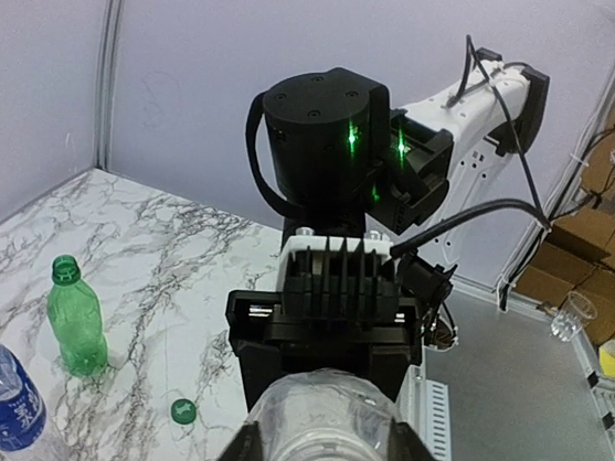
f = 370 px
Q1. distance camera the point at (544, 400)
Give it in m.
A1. Approximately 0.519 meters.

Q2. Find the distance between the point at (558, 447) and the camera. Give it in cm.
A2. I'd say 43.5 centimeters.

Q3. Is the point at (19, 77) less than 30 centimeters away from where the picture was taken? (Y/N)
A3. N

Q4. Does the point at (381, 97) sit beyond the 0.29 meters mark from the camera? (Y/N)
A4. N

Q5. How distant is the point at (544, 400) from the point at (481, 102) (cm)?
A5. ~54.1 centimeters

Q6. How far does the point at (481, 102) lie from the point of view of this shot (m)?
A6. I'd estimate 0.301 meters.

